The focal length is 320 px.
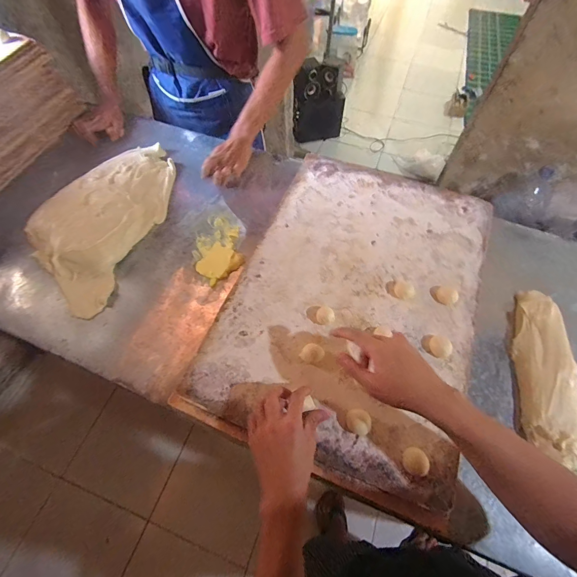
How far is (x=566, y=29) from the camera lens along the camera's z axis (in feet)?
3.77

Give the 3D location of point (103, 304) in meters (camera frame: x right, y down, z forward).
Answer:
(-0.361, 0.030, 0.614)

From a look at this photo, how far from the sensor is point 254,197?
0.78m

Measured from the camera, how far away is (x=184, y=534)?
3.852 feet

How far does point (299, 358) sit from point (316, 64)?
1880mm

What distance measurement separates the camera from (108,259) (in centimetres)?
64.0

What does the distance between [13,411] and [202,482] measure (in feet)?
2.92

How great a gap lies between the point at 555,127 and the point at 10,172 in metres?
2.01

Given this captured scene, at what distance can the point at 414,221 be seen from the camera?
0.65 m

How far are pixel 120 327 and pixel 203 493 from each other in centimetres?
96.6

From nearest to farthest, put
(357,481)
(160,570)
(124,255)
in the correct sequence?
(357,481) → (124,255) → (160,570)

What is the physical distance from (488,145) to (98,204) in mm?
1706

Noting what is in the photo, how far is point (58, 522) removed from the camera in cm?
113.8

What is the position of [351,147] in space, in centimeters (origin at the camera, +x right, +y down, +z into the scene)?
(45.1, -100.9, 226.3)

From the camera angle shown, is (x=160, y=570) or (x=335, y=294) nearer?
(x=335, y=294)

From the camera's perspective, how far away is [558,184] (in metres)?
1.58

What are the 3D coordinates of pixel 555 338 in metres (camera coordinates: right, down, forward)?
(0.471, 0.088, 0.557)

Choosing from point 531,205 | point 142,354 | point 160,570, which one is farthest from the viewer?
point 531,205

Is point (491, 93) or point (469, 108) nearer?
point (491, 93)

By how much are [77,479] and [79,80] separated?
5.276 feet

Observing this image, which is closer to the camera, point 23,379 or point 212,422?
point 212,422

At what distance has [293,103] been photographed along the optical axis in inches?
74.22

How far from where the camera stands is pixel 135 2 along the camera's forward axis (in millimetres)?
668
